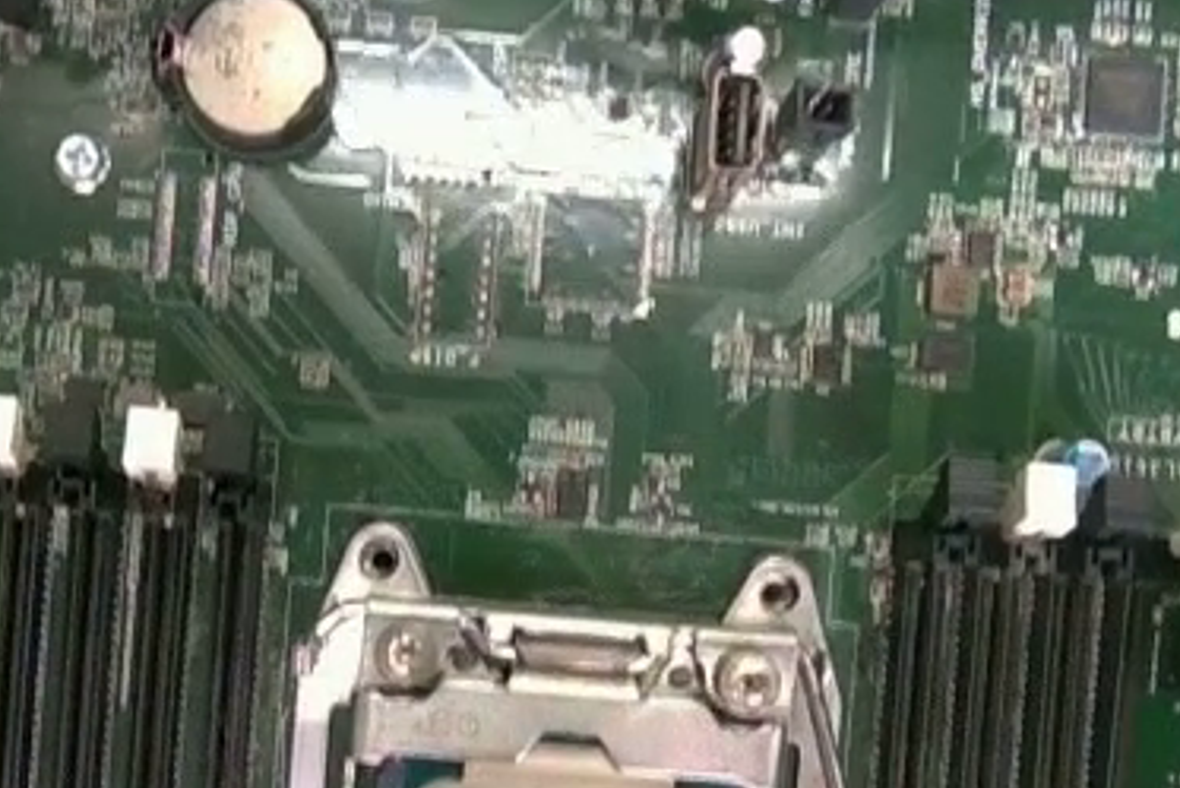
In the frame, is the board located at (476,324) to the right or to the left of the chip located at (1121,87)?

left

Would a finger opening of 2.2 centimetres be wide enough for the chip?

yes

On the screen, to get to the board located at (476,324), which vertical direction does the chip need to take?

down

